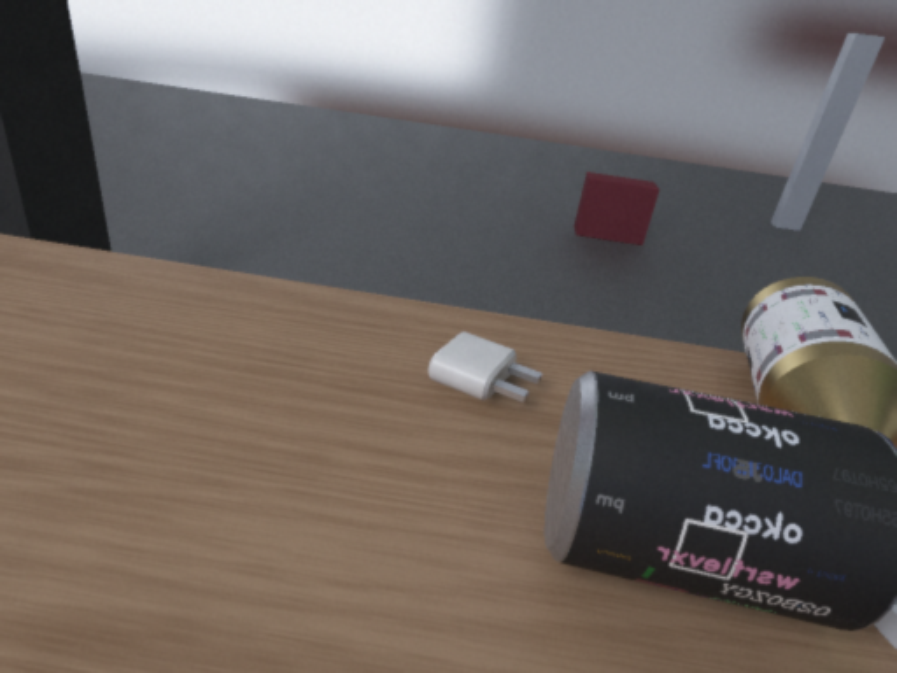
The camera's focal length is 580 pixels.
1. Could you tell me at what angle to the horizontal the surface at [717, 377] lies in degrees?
0°
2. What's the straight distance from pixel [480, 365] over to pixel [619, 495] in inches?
5.5 inches
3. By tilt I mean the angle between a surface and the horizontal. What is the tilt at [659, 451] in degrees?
35°
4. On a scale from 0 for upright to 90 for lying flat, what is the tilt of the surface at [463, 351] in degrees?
90°
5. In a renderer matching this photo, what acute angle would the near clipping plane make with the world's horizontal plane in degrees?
61°
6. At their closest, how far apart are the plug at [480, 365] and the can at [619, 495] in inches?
2.0 inches
